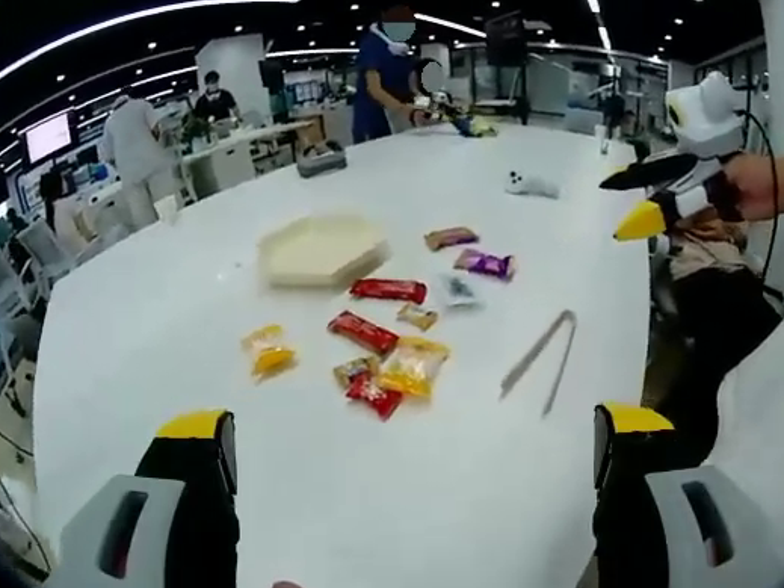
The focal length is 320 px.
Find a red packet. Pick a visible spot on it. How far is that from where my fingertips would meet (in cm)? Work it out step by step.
Where the fingertips would meet: at (402, 386), depth ≈ 12.4 cm
Red packet: at (405, 290), depth ≈ 39.8 cm
Forward = object depth − fingertip depth = 39.8 − 12.4 = 27.4 cm
Right of the fingertips ≈ -0.1 cm
Down from the fingertips ≈ -1.6 cm
Straight-line distance = √(forward² + right² + down²) = √(27.4² + (-0.1)² + (-1.6)²) = 27.4 cm
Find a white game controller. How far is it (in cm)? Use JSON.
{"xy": [518, 185], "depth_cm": 70.0}
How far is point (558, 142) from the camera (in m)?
1.328
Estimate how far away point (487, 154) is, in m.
1.076
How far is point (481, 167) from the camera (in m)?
0.936
